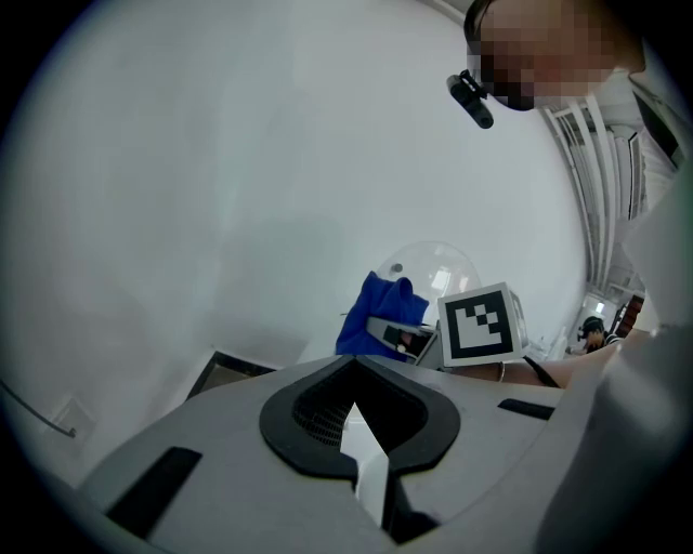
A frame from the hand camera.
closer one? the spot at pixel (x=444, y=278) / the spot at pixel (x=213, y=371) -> spot at pixel (x=444, y=278)
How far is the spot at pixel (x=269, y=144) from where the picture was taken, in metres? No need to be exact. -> 0.40
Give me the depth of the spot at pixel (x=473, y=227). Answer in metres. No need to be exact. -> 0.61
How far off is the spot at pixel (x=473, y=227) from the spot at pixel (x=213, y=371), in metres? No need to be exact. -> 1.35
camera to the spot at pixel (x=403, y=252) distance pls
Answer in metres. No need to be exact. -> 0.28
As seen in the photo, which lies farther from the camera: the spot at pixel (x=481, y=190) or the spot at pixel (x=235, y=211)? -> spot at pixel (x=481, y=190)
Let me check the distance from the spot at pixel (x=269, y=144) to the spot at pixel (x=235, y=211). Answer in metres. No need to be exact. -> 0.24
